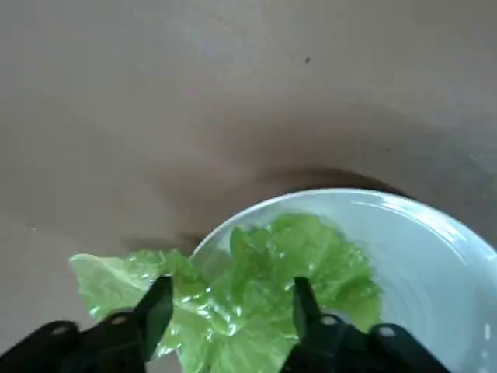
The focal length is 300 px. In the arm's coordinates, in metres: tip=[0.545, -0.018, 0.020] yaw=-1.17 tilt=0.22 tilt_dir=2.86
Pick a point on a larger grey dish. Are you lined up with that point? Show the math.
Larger grey dish: at (419, 272)
Where the gripper would land: (233, 288)
Gap right in the image ~ 0.093 m
Gap up in the image ~ 0.011 m
Image right, in the arm's axes = (cos(yaw), sin(yaw)) = (cos(-1.17), sin(-1.17)) = (0.390, -0.921)
Image up, in the arm's axes = (-sin(yaw), cos(yaw)) = (0.921, 0.390)
Move = gap right * image right + gap up * image up = 0.093 * (0.390, -0.921) + 0.011 * (0.921, 0.390) = (0.046, -0.081) m
Target = tip + move = (0.545, -0.018) + (0.046, -0.081) = (0.591, -0.099) m
Distance to move = sqrt(0.046**2 + (-0.081)**2) = 0.093 m
Lined up (within 0.02 m)? 0.093 >= 0.02, so no
